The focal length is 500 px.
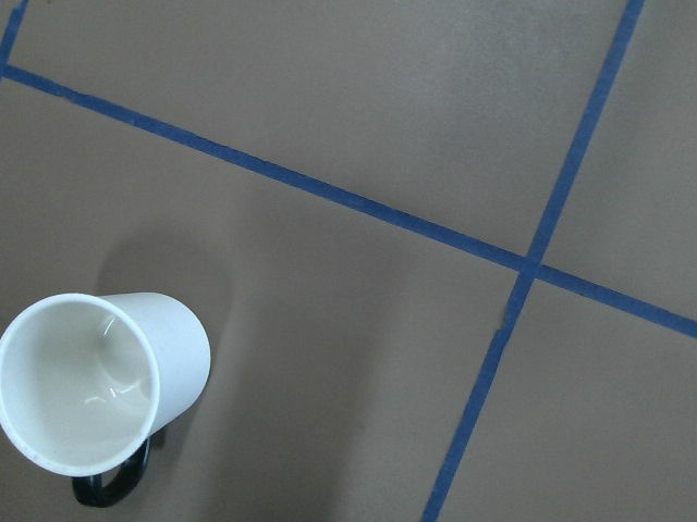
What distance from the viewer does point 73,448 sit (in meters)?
0.285

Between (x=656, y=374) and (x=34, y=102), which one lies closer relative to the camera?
(x=656, y=374)

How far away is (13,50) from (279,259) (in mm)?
249

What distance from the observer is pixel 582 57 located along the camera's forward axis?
32.1 centimetres

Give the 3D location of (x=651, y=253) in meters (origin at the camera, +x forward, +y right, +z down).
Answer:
(0.316, 0.190, -0.003)

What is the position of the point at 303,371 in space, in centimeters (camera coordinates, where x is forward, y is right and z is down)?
(34.1, -3.1, 7.6)

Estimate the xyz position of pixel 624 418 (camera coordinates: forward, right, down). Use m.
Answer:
(0.318, 0.174, 0.101)

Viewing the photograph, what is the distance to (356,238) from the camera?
1.104 feet

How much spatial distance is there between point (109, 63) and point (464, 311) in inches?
11.86

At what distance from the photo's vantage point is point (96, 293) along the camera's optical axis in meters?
0.358

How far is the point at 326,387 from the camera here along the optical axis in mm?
339

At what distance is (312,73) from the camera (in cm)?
34.0

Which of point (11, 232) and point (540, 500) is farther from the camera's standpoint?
point (11, 232)

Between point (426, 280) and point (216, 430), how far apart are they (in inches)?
6.98

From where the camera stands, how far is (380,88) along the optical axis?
1.099 feet

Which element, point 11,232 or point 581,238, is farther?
point 11,232

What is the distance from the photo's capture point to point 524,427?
324 mm

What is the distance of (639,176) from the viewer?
317 millimetres

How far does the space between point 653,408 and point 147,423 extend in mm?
302

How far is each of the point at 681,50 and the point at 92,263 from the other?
416 millimetres

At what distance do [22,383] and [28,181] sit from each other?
0.506 feet
